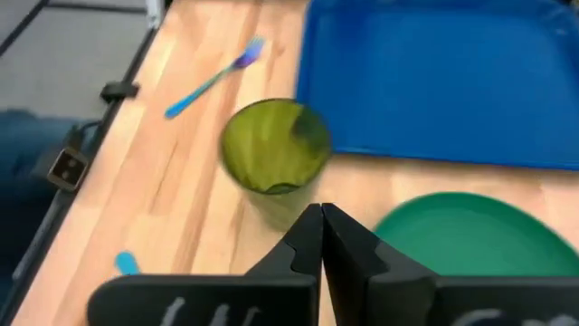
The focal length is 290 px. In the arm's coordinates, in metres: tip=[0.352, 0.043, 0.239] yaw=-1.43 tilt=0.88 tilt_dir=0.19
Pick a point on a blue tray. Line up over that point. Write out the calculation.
Blue tray: at (439, 81)
Spot straight below the gripper: (313, 292)
Error right in the image: about 0.202 m
Error up in the image: about 0.297 m
Image right, in the arm's axes = (cos(yaw), sin(yaw)) = (cos(-1.43), sin(-1.43)) = (0.140, -0.990)
Image up, in the arm's axes = (-sin(yaw), cos(yaw)) = (0.990, 0.140)
Move = error right * image right + error up * image up = 0.202 * (0.140, -0.990) + 0.297 * (0.990, 0.140) = (0.322, -0.158) m
Target = tip + move = (0.352, 0.043) + (0.322, -0.158) = (0.674, -0.115) m
Length of the move = sqrt(0.322^2 + (-0.158)^2) = 0.359 m
Lined up already (within 0.02 m)? 0.359 >= 0.02, so no
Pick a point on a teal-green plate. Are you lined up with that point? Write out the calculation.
Teal-green plate: at (459, 231)
Spot straight below the gripper: (313, 292)
Error right in the image: about 0.170 m
Error up in the image: about 0.065 m
Image right, in the arm's axes = (cos(yaw), sin(yaw)) = (cos(-1.43), sin(-1.43)) = (0.140, -0.990)
Image up, in the arm's axes = (-sin(yaw), cos(yaw)) = (0.990, 0.140)
Move = error right * image right + error up * image up = 0.170 * (0.140, -0.990) + 0.065 * (0.990, 0.140) = (0.088, -0.159) m
Target = tip + move = (0.352, 0.043) + (0.088, -0.159) = (0.440, -0.116) m
Length of the move = sqrt(0.088^2 + (-0.159)^2) = 0.182 m
Lined up (within 0.02 m)? 0.182 >= 0.02, so no
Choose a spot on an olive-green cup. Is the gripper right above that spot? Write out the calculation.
Olive-green cup: at (276, 143)
Spot straight below the gripper: (313, 292)
Error right in the image: about -0.032 m
Error up in the image: about 0.117 m
Image right, in the arm's axes = (cos(yaw), sin(yaw)) = (cos(-1.43), sin(-1.43)) = (0.140, -0.990)
Image up, in the arm's axes = (-sin(yaw), cos(yaw)) = (0.990, 0.140)
Move = error right * image right + error up * image up = -0.032 * (0.140, -0.990) + 0.117 * (0.990, 0.140) = (0.111, 0.048) m
Target = tip + move = (0.352, 0.043) + (0.111, 0.048) = (0.463, 0.091) m
Length of the move = sqrt(0.111^2 + 0.048^2) = 0.121 m
Lined up (within 0.02 m)? 0.121 >= 0.02, so no
